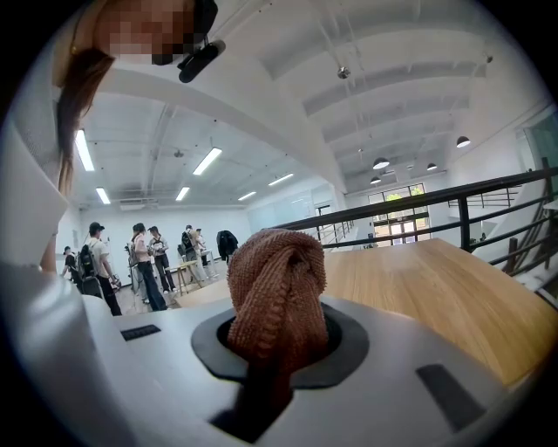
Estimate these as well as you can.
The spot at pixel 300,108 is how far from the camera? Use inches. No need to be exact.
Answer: It's roughly 106 in from the lens.
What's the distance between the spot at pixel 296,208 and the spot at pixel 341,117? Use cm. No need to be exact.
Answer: Roughly 454 cm in a straight line.
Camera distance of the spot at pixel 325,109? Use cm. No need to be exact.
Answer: Maybe 280 cm.
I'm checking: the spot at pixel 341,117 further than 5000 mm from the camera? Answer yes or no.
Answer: No
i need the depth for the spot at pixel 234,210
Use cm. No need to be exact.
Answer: Approximately 796 cm.
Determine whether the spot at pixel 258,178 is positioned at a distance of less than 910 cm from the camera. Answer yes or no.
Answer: Yes
